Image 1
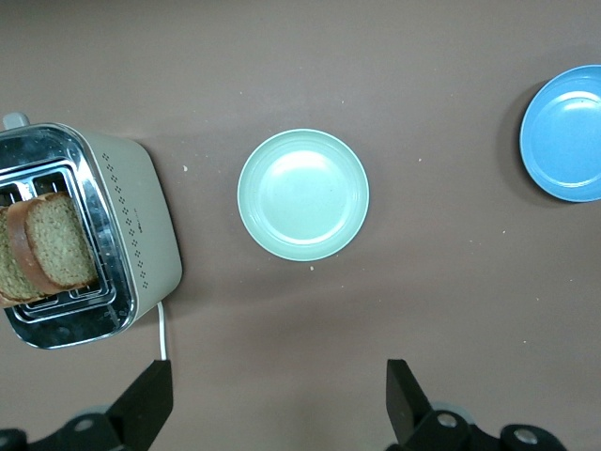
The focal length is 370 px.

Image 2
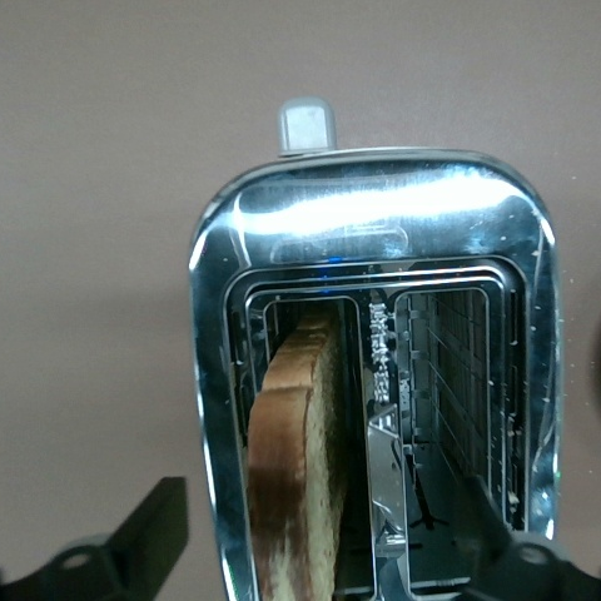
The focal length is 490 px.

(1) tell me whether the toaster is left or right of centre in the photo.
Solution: Right.
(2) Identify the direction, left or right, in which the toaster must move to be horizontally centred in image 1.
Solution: Right.
